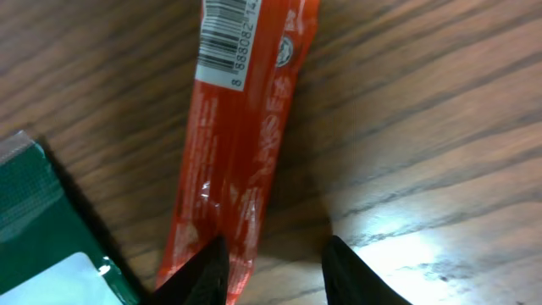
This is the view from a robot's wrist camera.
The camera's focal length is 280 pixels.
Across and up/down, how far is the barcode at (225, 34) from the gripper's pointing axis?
It's 1.3 cm left and 6.8 cm up.

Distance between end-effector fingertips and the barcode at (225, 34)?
About 7.1 cm straight-line.

